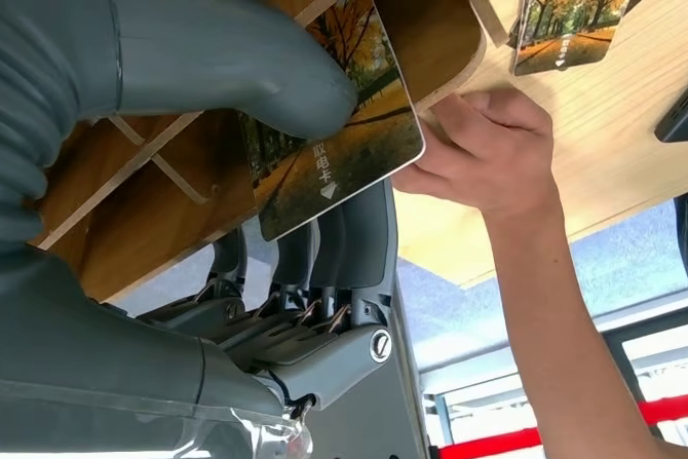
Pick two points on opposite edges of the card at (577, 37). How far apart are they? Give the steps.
Physical size ~ 5.5 cm
Endpoints: (521, 37), (612, 37)
Apparent size = 612 - 521 = 91 px
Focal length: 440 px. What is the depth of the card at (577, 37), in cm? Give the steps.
Distance = focal length * physical size / apparent size = 440 * 5.5 / 91 = 26.6 cm
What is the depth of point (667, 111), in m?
0.32
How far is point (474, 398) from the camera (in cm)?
271.6
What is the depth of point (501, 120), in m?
0.28
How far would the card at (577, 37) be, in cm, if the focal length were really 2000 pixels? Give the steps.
Distance = focal length * physical size / apparent size = 2000 * 5.5 / 91 = 120.9 cm
